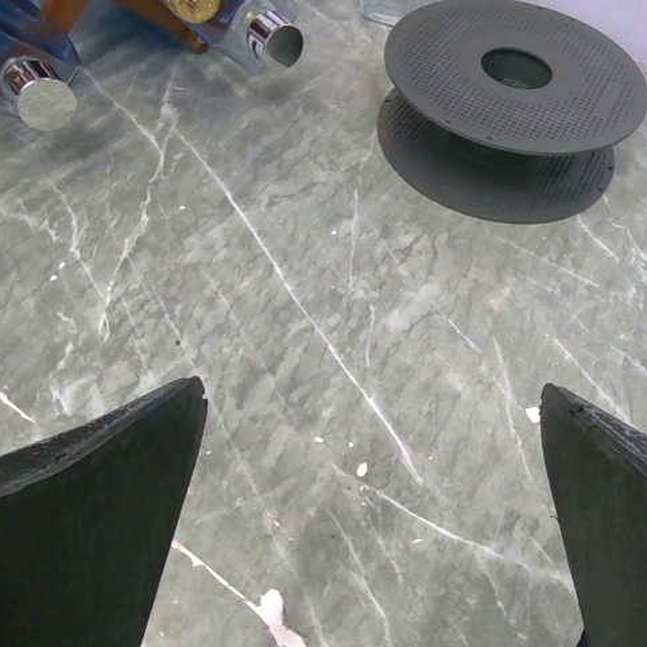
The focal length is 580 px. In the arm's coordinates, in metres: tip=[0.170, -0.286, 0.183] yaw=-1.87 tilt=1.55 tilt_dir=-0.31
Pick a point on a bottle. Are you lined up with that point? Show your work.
Bottle: pixel (4, 59)
Where the gripper would land if lowered vertically: (342, 573)
Offset right in the image ≈ -0.220 m
Offset up in the image ≈ 0.255 m
Image right, in the arm's axes = (cos(yaw), sin(yaw)) = (cos(-1.87), sin(-1.87)) = (-0.295, -0.956)
Image up, in the arm's axes = (-sin(yaw), cos(yaw)) = (0.956, -0.295)
Move = offset right · image right + offset up · image up = -0.220 · (-0.295, -0.956) + 0.255 · (0.956, -0.295) = (0.309, 0.135) m
New position = tip + move = (0.170, -0.286) + (0.309, 0.135) = (0.479, -0.151) m
Distance to move = √(0.309² + 0.135²) = 0.337 m
Lined up (within 0.02 m)? 0.337 ≥ 0.02, so no
